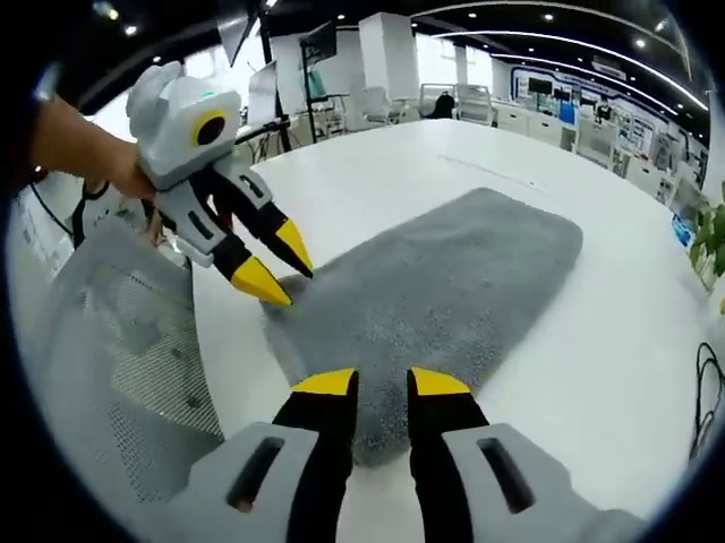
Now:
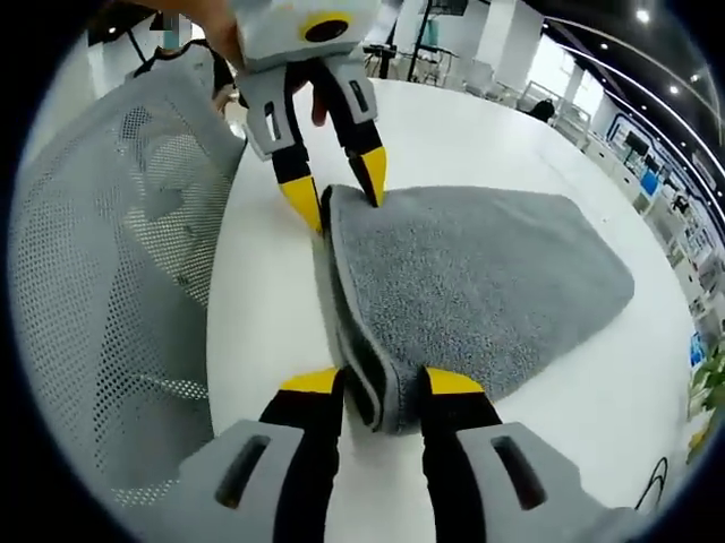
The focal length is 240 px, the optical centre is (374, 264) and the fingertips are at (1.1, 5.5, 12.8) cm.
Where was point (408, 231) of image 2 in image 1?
[341, 301]
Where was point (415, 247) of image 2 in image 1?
[347, 315]
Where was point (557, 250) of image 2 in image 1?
[485, 247]
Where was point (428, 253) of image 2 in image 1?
[358, 317]
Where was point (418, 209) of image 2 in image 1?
[338, 282]
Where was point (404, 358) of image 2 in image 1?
[370, 405]
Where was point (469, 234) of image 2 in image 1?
[390, 281]
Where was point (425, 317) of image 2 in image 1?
[370, 368]
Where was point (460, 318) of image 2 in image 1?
[402, 356]
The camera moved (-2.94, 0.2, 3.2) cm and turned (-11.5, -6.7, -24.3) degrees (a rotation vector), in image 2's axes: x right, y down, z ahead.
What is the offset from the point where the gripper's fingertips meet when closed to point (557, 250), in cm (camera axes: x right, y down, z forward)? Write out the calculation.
Match in image 1: (485, 247)
Lens distortion: too large to triangulate
Depth ~ 19.5 cm
Right of the camera ~ 19.1 cm
Down from the camera ~ -1.4 cm
From the fingertips = (right, down, depth) - fingertips = (19.1, -1.4, 19.5) - (1.1, 5.5, 12.8) = (18.0, -6.9, 6.7) cm
Between the fingers? no
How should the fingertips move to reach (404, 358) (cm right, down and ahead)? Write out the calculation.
Match in image 1: (370, 405)
Lens distortion: too large to triangulate
Depth ~ 12.5 cm
Right of the camera ~ 1.7 cm
Down from the camera ~ 5.2 cm
From the fingertips = (right, down, depth) - fingertips = (1.7, 5.2, 12.5) - (1.1, 5.5, 12.8) = (0.6, -0.3, -0.3) cm
Between the fingers? yes
